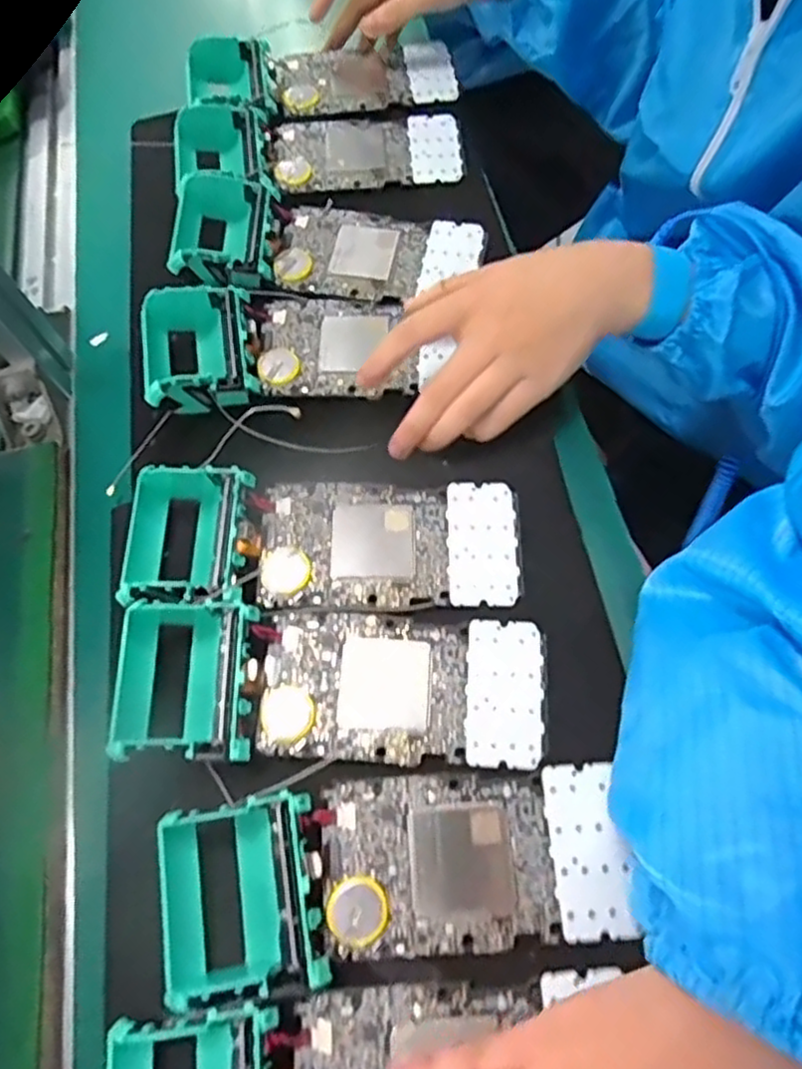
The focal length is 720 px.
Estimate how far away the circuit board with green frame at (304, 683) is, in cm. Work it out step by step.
Edge pixels: (117, 680), (544, 691)
Real span ~ 19.7 cm
Span in pixels = sqrt((544 - 117)**2 + (691 - 680)**2) = 427 px
Distance = focal length * real span / span in pixels = 720 * 19.7 / 427 = 33.2 cm
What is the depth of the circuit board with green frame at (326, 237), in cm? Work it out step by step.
Edge pixels: (175, 217), (480, 264)
Real span ~ 19.4 cm
Span in pixels = sqrt((480 - 175)**2 + (264 - 217)**2) = 309 px
Distance = focal length * real span / span in pixels = 720 * 19.4 / 309 = 45.2 cm
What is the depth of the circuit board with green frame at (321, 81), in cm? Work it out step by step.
Edge pixels: (186, 76), (458, 83)
Real span ~ 19.9 cm
Span in pixels = sqrt((458 - 186)**2 + (83 - 76)**2) = 272 px
Distance = focal length * real span / span in pixels = 720 * 19.9 / 272 = 52.7 cm
